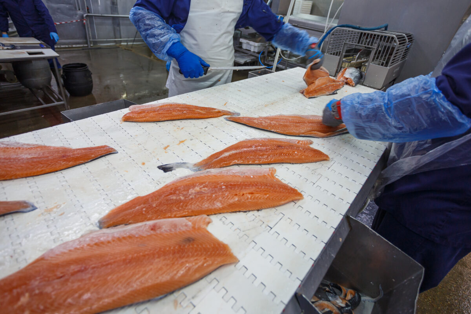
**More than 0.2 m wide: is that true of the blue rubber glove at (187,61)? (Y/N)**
N.

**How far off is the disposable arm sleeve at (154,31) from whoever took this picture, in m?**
1.42

